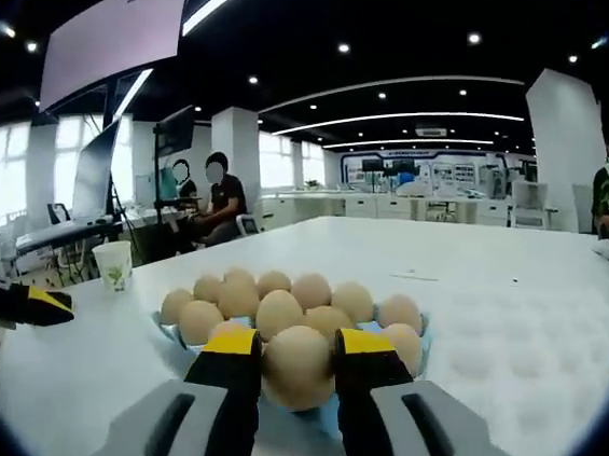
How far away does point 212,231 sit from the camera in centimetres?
181.3

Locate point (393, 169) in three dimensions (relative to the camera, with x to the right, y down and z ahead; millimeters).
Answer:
(2201, -1420, 5158)

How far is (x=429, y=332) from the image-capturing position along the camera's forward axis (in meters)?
0.15

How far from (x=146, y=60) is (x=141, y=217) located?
1.59m

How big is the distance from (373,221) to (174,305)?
0.84m

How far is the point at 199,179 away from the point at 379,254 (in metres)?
5.07

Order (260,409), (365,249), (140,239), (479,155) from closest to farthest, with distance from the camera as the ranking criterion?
(260,409), (365,249), (140,239), (479,155)

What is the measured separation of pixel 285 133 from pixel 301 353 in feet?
19.89

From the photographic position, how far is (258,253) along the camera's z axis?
0.52 m

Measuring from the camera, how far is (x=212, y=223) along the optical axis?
1.83 meters

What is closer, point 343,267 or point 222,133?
point 343,267

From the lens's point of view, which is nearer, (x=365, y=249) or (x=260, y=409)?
(x=260, y=409)

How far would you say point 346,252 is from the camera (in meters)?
0.50

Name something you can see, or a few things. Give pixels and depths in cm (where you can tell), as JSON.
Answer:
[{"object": "brown egg", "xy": [298, 362], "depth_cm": 8.8}, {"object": "egg tray", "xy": [421, 330]}, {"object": "cup", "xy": [115, 263], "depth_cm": 24.6}]

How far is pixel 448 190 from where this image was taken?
269.7 cm

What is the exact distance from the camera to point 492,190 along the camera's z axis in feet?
7.46

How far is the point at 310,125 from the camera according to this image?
5.30 m

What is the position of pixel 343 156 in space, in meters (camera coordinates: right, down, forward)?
(1.113, -2.022, 6.202)
